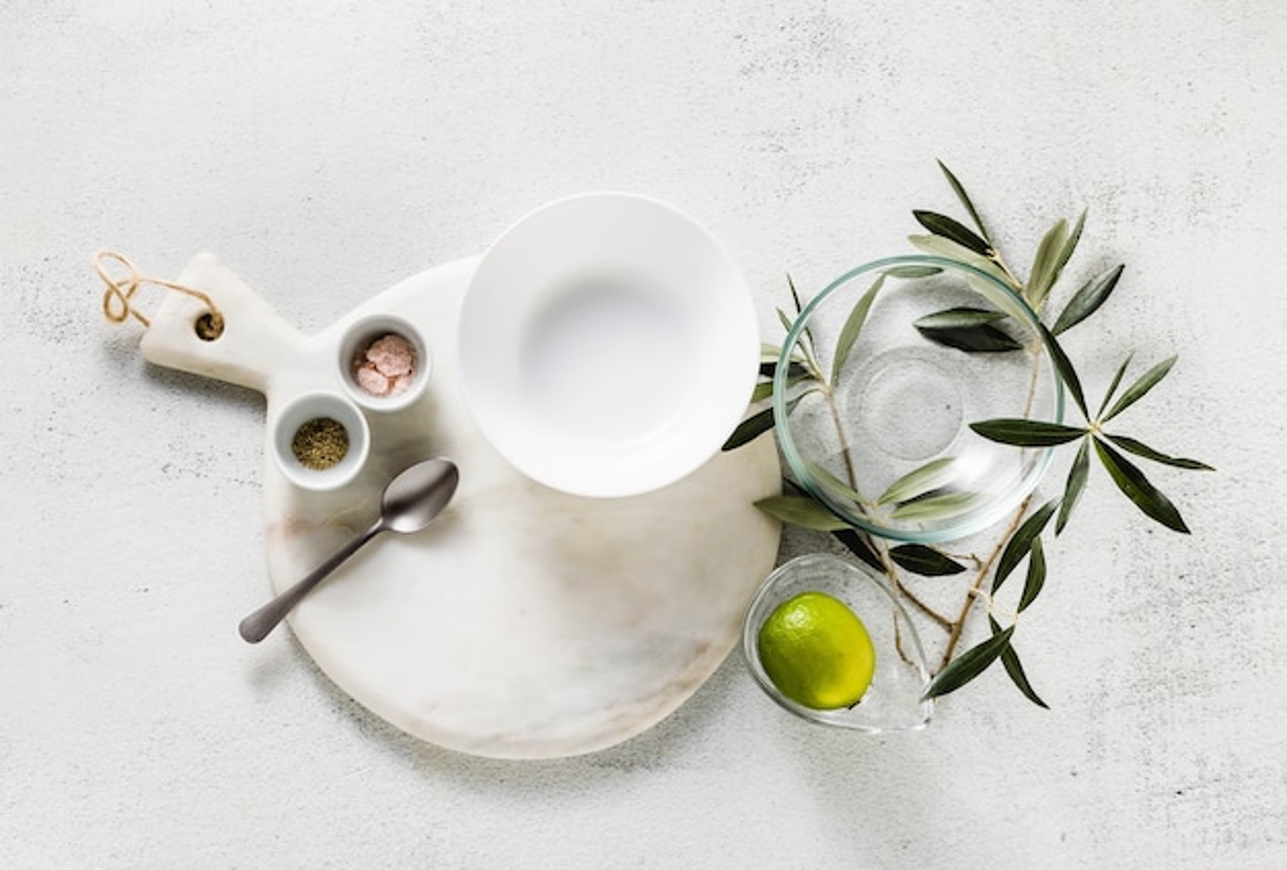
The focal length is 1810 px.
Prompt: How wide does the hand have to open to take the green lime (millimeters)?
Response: Approximately 65 millimetres

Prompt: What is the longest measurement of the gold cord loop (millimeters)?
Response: Approximately 89 millimetres

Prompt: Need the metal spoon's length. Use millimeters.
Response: Approximately 170 millimetres

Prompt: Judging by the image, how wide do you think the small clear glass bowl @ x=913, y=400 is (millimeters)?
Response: Approximately 173 millimetres

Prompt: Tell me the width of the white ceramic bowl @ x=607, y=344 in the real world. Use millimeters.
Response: Approximately 188 millimetres

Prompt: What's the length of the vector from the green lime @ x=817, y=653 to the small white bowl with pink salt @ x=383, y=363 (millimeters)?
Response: Approximately 321 millimetres

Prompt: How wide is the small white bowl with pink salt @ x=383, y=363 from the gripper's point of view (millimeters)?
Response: Approximately 62 millimetres

